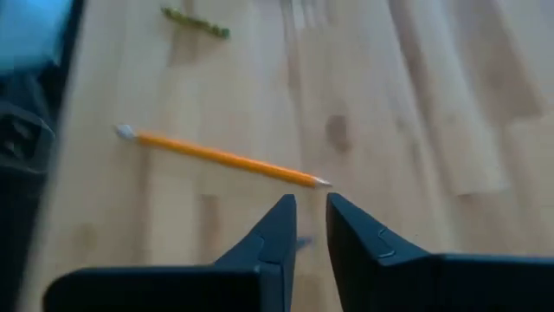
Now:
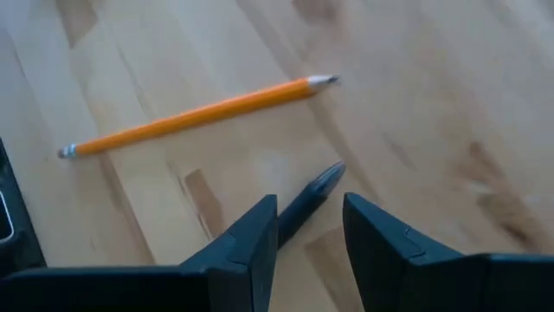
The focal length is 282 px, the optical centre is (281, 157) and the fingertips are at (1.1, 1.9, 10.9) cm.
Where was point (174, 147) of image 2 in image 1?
[208, 173]
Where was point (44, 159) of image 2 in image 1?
[102, 127]
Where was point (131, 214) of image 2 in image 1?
[148, 202]
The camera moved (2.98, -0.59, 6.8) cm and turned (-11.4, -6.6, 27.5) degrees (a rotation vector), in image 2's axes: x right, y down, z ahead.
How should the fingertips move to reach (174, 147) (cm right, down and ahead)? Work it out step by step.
Match in image 1: (208, 173)
Lens distortion: small
With the camera's turn undone = (208, 173) rotated by (11.4, 6.6, -27.5) degrees = (243, 143)
Parallax in x = 243 - 174 = 69 px
Pixels from centre = 243 - 281 = -38 px
Depth = (focal length * move right - pixels from centre * move ahead) / parallax = (282 * 2.98 - (-38) * 6.8) / 69 = (840.36 - (-258.4)) / 69 = 1098.76 / 69 = 15.9 cm
Right of the camera = (x - centre x) * depth / focal length = (174 - 281) * 15.9 / 282 = -6.0 cm
Down from the camera = (y - centre y) * depth / focal length = (147 - 157) * 15.9 / 282 = -0.6 cm
From the fingertips = (right, down, depth) - fingertips = (-6.0, -0.6, 15.9) - (1.1, 1.9, 10.9) = (-7.1, -2.5, 5.0) cm
Would the fingertips close on that exact spot? no
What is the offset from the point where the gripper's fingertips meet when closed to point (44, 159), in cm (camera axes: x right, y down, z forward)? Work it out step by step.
Match in image 1: (102, 127)
Lens distortion: small
With the camera's turn undone = (102, 127) rotated by (11.4, 6.6, -27.5) degrees = (135, 150)
Parallax in x = 135 - 44 = 91 px
Pixels from centre = 135 - 281 = -146 px
Depth = (focal length * move right - pixels from centre * move ahead) / parallax = (282 * 2.98 - (-146) * 6.8) / 91 = (840.36 - (-992.8)) / 91 = 1833.16 / 91 = 20.1 cm
Right of the camera: about -17.2 cm
Down from the camera: about 0.2 cm
From the fingertips = (right, down, depth) - fingertips = (-17.2, 0.2, 20.1) - (1.1, 1.9, 10.9) = (-18.3, -1.7, 9.2) cm
Would the fingertips close on that exact spot? no
